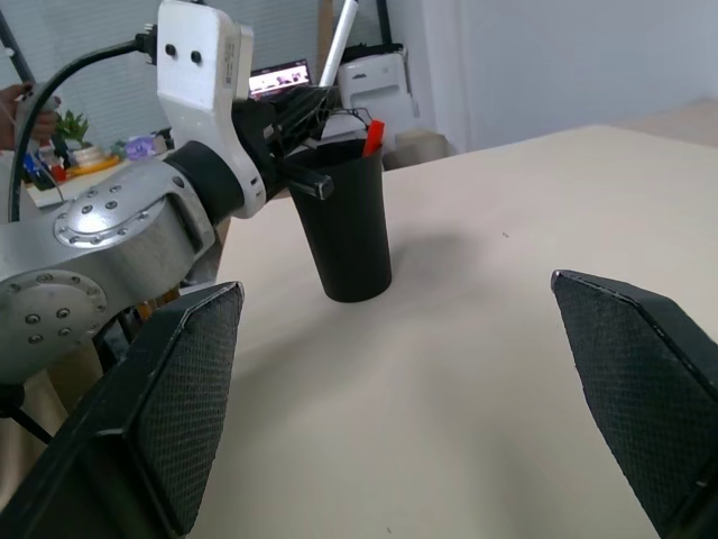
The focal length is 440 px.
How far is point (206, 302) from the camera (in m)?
0.08
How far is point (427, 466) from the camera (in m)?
0.21
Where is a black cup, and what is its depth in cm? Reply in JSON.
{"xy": [344, 225], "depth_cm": 31.5}
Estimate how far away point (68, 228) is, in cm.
20.3
